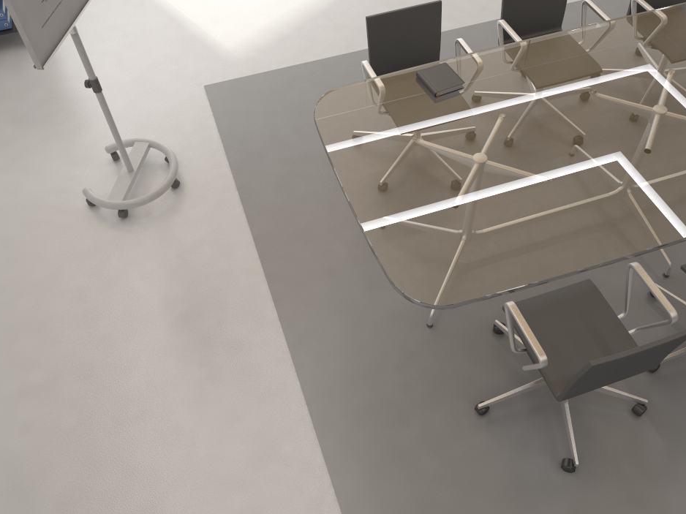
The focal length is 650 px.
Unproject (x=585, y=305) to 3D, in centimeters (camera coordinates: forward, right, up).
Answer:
(264, 99, -20)

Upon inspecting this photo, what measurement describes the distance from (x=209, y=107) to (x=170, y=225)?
0.99 metres

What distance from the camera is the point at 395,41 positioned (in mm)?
3438

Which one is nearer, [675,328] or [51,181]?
[675,328]

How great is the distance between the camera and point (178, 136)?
13.1ft

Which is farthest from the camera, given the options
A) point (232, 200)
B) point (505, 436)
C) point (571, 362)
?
point (232, 200)

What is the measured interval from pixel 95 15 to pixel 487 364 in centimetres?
388

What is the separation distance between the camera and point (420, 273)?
241 cm

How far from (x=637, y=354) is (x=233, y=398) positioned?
5.55ft

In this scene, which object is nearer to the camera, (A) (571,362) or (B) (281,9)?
(A) (571,362)

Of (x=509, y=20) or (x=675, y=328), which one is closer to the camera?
(x=675, y=328)

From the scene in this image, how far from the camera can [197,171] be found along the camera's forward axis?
150 inches

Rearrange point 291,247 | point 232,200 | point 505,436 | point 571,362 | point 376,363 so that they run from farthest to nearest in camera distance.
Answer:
point 232,200 > point 291,247 > point 376,363 > point 505,436 > point 571,362

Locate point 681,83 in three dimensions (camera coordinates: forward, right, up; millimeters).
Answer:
(3021, 1593, 816)

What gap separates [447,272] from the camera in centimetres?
241

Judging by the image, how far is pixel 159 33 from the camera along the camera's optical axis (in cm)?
467

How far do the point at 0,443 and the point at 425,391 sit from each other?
1859 mm

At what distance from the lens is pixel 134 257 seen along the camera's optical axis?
3.43 meters

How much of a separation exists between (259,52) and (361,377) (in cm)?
259

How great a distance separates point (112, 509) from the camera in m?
2.64

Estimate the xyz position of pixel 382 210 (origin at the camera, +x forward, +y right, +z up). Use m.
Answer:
(2.61, 0.16, 0.19)

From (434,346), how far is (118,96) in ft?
8.82

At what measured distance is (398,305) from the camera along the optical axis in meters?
3.18
